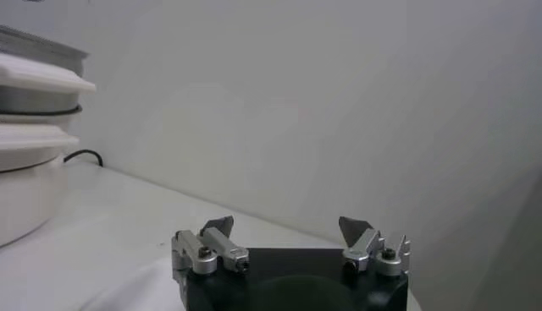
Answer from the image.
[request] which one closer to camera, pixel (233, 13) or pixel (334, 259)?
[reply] Pixel (334, 259) is closer to the camera.
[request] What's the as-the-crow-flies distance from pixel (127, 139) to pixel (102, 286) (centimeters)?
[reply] My estimate is 37 cm.
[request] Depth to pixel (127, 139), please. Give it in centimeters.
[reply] I'd estimate 58 cm.
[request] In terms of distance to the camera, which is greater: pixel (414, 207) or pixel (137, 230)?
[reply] Farther: pixel (414, 207)
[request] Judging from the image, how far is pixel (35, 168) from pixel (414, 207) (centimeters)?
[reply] It's about 56 cm.
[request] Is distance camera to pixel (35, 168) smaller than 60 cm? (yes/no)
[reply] Yes.
